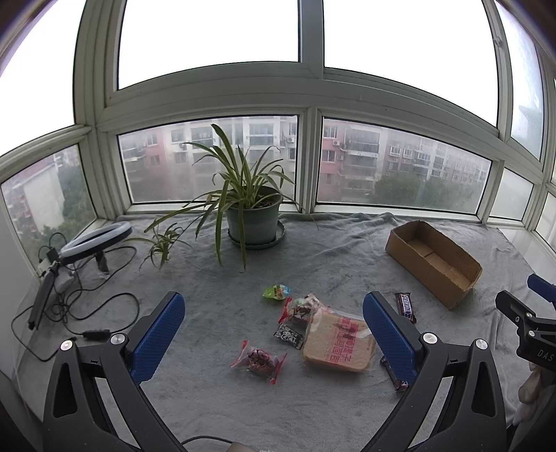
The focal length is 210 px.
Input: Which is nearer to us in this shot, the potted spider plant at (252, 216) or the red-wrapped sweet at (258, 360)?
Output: The nearer one is the red-wrapped sweet.
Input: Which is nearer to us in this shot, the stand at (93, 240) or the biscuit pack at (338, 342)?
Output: The nearer one is the biscuit pack.
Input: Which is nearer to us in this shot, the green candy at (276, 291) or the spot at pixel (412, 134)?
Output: The nearer one is the green candy at (276, 291).
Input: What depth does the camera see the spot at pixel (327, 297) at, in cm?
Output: Depth: 39.2 cm.
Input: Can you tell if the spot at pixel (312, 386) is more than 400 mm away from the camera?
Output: No
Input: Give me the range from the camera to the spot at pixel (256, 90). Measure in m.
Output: It's about 0.448 m away.
